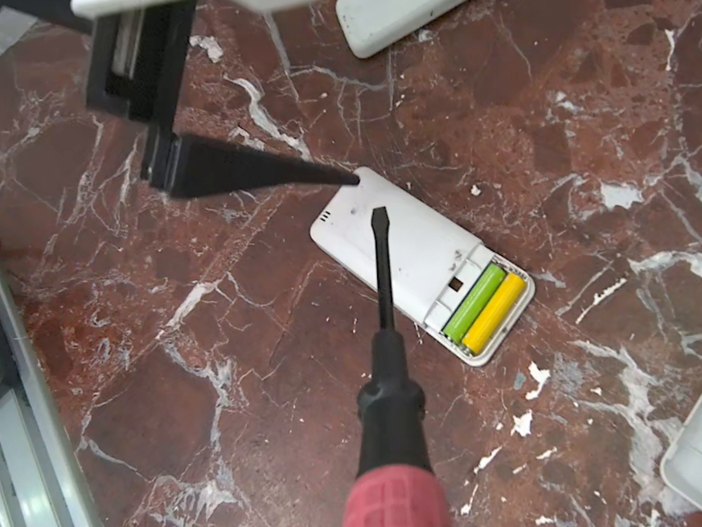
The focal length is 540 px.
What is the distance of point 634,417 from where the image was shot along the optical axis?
24.1cm

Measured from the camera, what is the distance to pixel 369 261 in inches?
12.07

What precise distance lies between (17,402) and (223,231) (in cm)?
18.3

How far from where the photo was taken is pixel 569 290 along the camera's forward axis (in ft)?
0.896

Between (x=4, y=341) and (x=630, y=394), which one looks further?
(x=4, y=341)

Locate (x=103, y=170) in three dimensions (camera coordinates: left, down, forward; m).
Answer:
(0.196, -0.069, 0.457)

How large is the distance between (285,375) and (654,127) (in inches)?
9.63

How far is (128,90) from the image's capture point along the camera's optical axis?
190 mm

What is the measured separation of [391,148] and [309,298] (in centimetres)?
10.4

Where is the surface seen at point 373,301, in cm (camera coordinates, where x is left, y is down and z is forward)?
(-1.4, 2.1, 31.6)

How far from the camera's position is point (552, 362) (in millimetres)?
264

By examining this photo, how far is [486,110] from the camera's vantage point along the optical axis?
33.3cm

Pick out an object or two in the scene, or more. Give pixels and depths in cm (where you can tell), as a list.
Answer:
- ungripped remote (429, 258): 29.2 cm
- screwdriver (384, 376)

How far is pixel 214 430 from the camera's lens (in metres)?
0.328

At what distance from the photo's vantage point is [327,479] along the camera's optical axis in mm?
289

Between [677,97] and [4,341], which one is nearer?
[677,97]

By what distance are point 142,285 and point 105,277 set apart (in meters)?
0.037

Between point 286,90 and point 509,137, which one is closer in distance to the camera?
point 509,137
